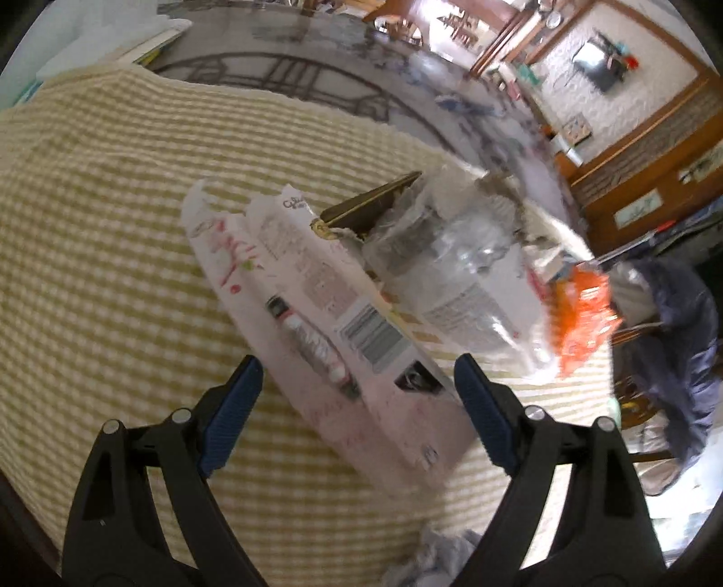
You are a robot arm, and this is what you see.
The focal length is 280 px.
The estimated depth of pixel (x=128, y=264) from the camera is 11.3 centimeters.
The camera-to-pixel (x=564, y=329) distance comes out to 21.2 centimeters.
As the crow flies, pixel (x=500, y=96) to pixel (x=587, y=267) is 40.6 centimeters.
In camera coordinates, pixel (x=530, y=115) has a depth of 42.7 centimeters.
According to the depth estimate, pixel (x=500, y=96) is 39.2 centimeters from the camera.
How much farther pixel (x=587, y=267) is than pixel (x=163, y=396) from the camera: 8.2 centimeters.
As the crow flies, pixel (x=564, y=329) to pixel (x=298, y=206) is 25.4 centimeters.
